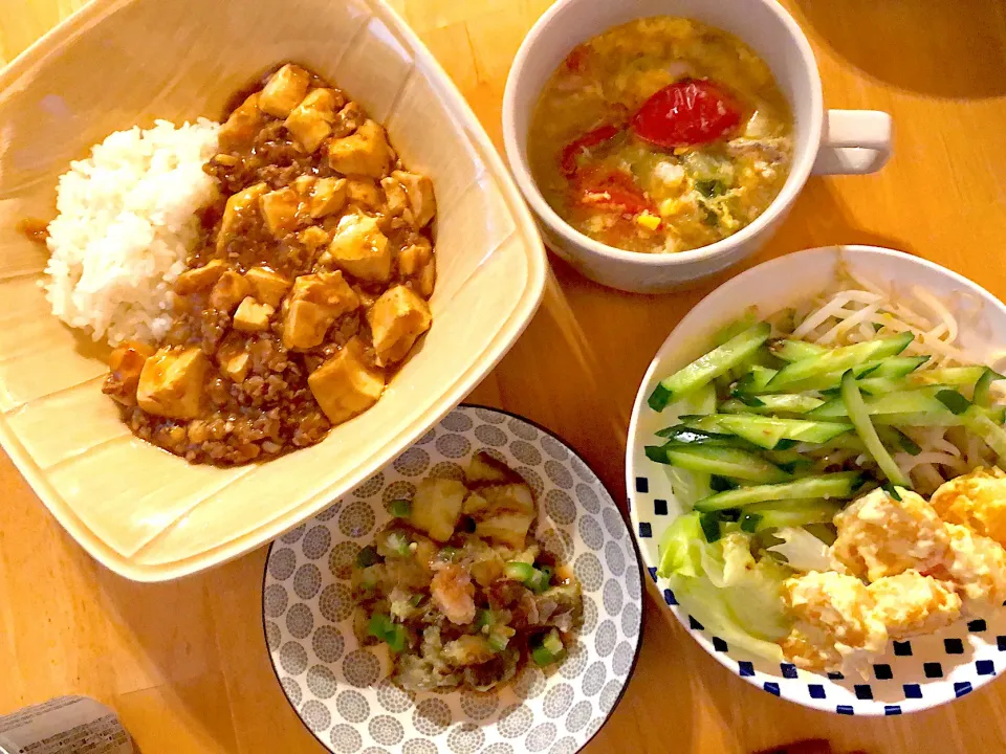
From where this photo was taken, how far away is the tofu cube at 346,384, in millimeters? A rough figure will do. Answer: 499 millimetres.
From where this photo was taken, how far away is the tomato piece in soup at 687,114, in millimeters? A rough figure will do. Answer: 476 millimetres.
From where this photo was taken, how far away is the mapo tofu, in millimeters? A rough figure will do. Answer: 509 millimetres.
From where this photo was taken, how far away is the spot at 715,59, in millimeters? A rough figure will do. Answer: 490 millimetres.
From where this photo was taken, how far away is the shredded cucumber at 787,490, in millimeters? A rough figure will do. Answer: 472 millimetres.
From where this photo was taken, how far away is the scrambled egg at 889,535, in millimeters? A rough figure will do. Answer: 453 millimetres.
How far is the tomato piece in soup at 687,114 from the mapo tofu at 286,284, in millimeters? A rough figure will do. Answer: 188 millimetres.
Checking: how far is the spot at 525,72 from my camera right now, in millimeters? A rough figure will do. Answer: 467 millimetres.
